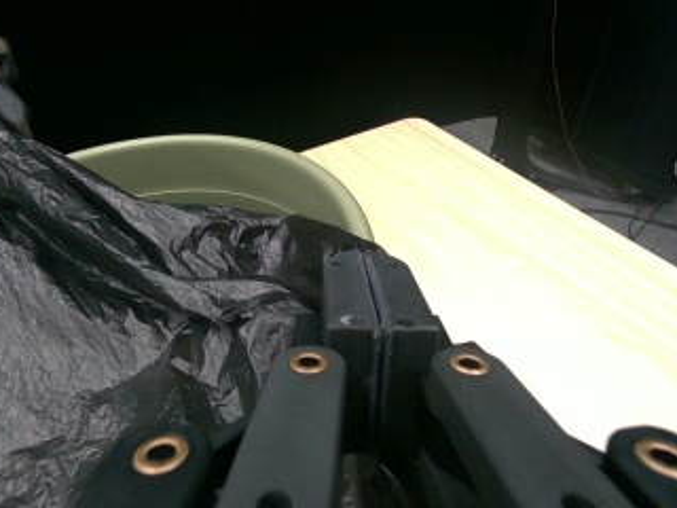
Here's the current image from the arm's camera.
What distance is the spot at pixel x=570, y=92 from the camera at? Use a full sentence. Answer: The spot at pixel x=570, y=92 sits 1477mm from the camera.
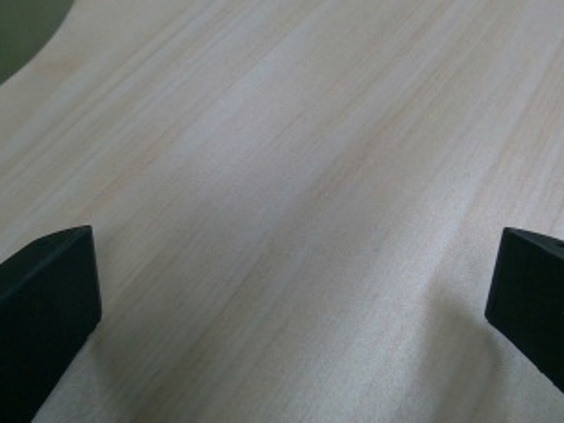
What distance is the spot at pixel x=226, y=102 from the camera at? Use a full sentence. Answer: The spot at pixel x=226, y=102 sits 129mm from the camera.
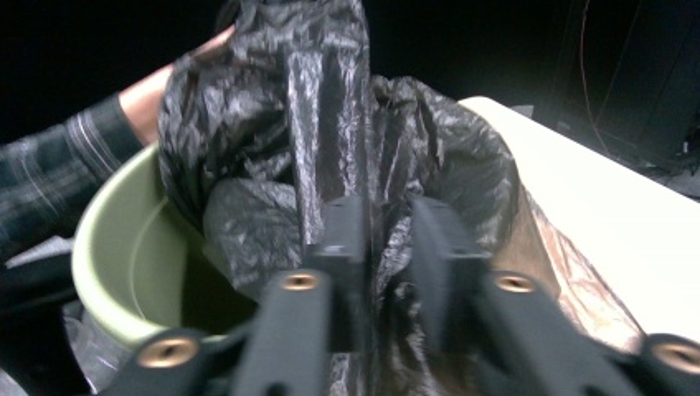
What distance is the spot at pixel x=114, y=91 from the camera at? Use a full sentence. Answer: The spot at pixel x=114, y=91 sits 1043mm from the camera.
